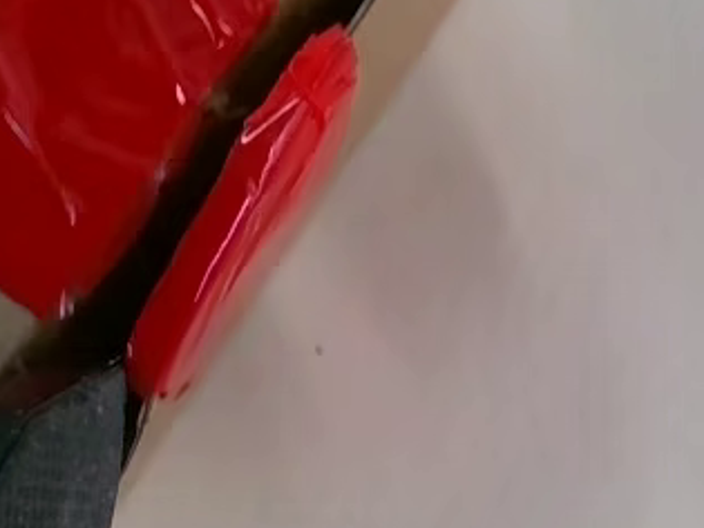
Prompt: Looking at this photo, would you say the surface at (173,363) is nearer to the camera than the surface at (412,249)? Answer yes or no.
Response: Yes

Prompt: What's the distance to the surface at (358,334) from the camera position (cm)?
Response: It's 14.7 centimetres away.

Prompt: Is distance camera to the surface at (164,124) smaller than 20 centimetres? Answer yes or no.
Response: Yes

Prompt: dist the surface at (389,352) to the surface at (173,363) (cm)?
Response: Somewhere around 6.5 centimetres.

